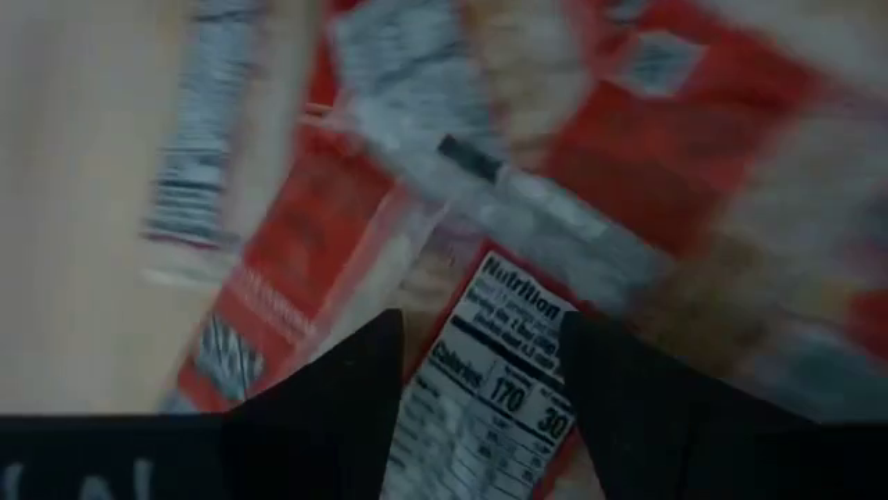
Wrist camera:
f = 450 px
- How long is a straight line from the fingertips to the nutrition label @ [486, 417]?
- 0.020 m
